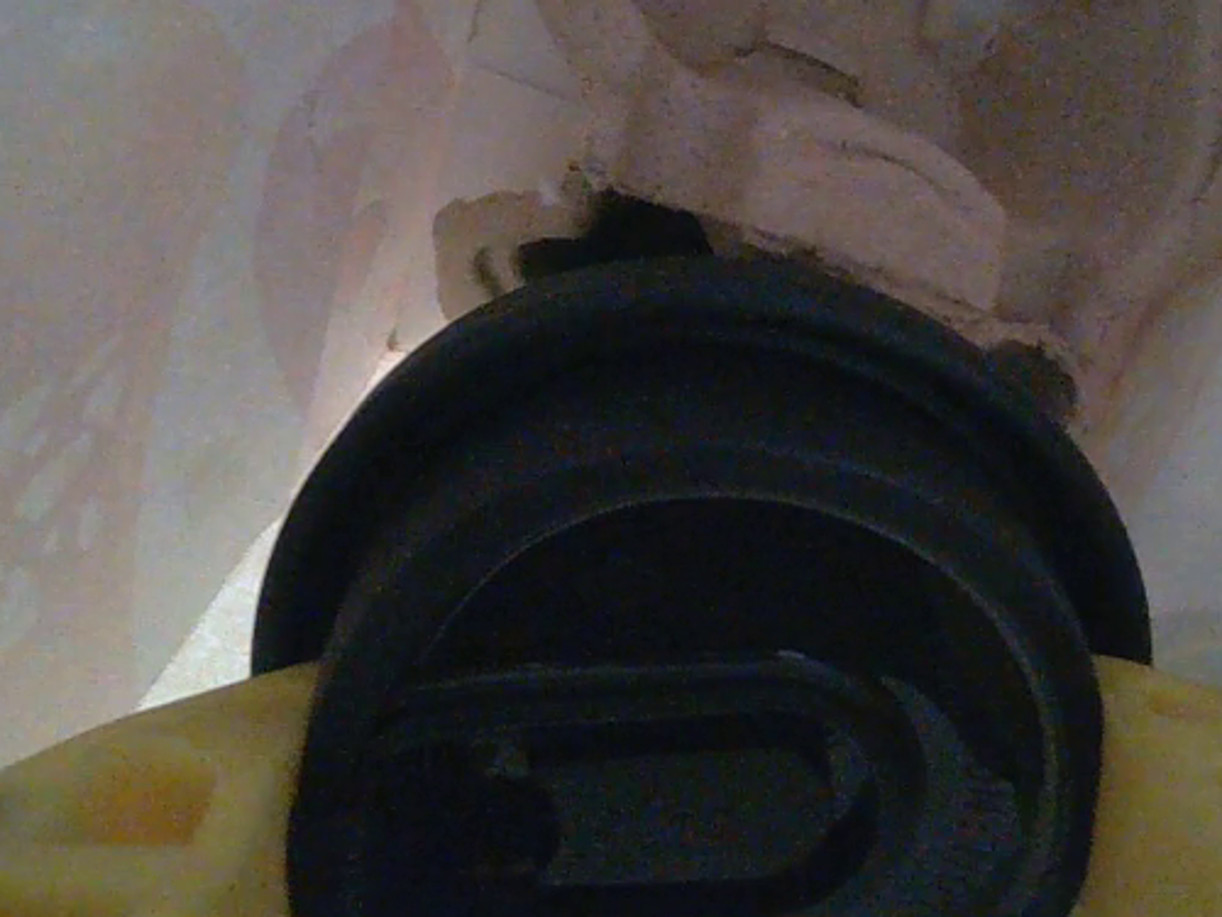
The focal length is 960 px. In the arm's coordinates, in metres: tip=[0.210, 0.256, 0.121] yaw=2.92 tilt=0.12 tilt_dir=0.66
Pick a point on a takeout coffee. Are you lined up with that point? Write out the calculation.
Takeout coffee: pixel (695, 597)
Where the gripper would land: (732, 703)
Error right in the image ~ -0.003 m
Error up in the image ~ 0.021 m
Image right, in the arm's axes = (cos(yaw), sin(yaw)) = (cos(2.92), sin(2.92)) = (-0.976, 0.220)
Image up, in the arm's axes = (-sin(yaw), cos(yaw)) = (-0.220, -0.976)
Move = error right * image right + error up * image up = -0.003 * (-0.976, 0.220) + 0.021 * (-0.220, -0.976) = (-0.002, -0.021) m
Target = tip + move = (0.210, 0.256) + (-0.002, -0.021) = (0.208, 0.235) m
Distance to move = sqrt((-0.002)**2 + (-0.021)**2) = 0.021 m
Lined up (within 0.02 m)? 0.021 >= 0.02, so no
